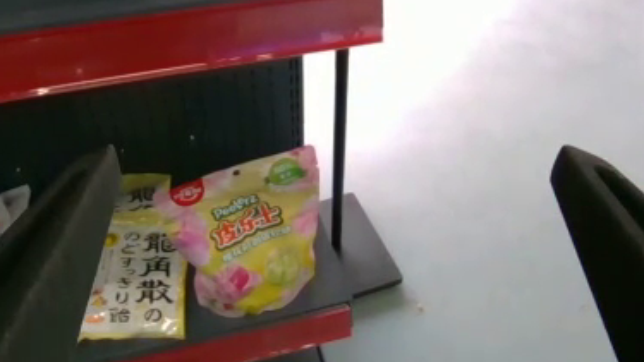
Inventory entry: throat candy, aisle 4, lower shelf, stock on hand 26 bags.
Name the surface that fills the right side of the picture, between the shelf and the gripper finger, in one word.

Floor

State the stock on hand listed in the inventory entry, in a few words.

26 bags

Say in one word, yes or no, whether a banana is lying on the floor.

No

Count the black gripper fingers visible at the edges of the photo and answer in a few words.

Two gripper fingers

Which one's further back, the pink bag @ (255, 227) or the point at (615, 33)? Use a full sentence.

Of the pink bag @ (255, 227) and the point at (615, 33), the one sitting further away is the point at (615, 33).

